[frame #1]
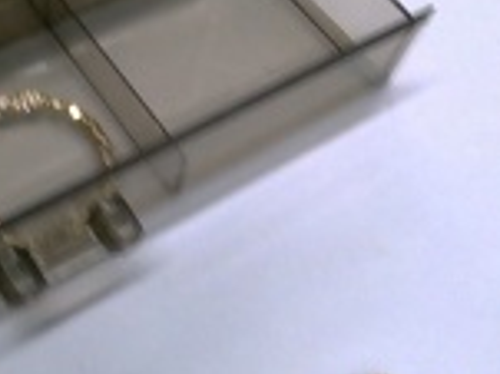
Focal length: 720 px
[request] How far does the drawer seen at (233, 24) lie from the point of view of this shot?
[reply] Roughly 22.4 centimeters.
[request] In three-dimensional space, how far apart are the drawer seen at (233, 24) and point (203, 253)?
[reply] ~7.9 centimeters
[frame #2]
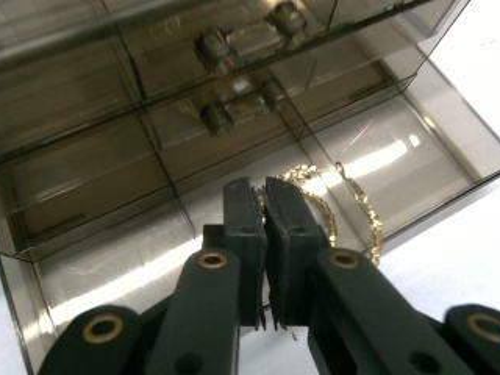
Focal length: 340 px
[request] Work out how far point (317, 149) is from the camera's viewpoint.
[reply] 18.7 centimeters, roughly.
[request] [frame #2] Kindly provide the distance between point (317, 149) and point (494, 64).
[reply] 13.6 centimeters or so.
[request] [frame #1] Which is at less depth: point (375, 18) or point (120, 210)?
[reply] Point (120, 210) is the nearer one.
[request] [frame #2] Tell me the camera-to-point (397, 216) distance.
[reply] About 17.8 centimeters from the camera.
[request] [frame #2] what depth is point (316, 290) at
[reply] 7.4 centimeters or so.
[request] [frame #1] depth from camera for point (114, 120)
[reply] 19.5 centimeters or so.
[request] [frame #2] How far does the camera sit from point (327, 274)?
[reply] Maybe 6.9 centimeters.
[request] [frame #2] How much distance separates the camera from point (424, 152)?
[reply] 19.4 centimeters from the camera.
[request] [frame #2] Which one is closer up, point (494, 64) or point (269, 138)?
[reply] Looks like point (269, 138).
